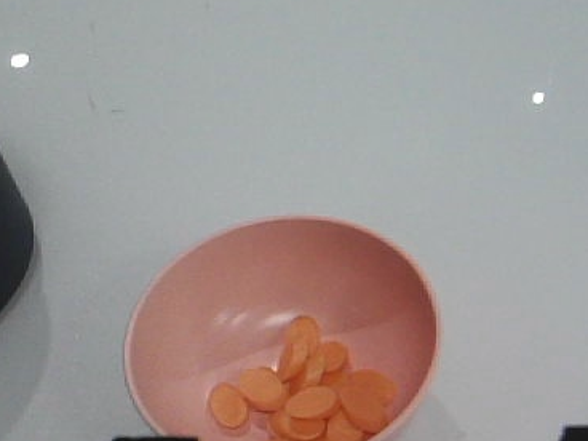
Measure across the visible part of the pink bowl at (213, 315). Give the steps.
Actual size ≈ 13.3 cm
Opposite edges: (125, 349), (438, 349)
Apparent size = 438 - 125 = 313 px
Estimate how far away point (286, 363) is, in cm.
37.0
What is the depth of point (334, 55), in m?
0.558
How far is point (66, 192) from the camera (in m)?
0.477
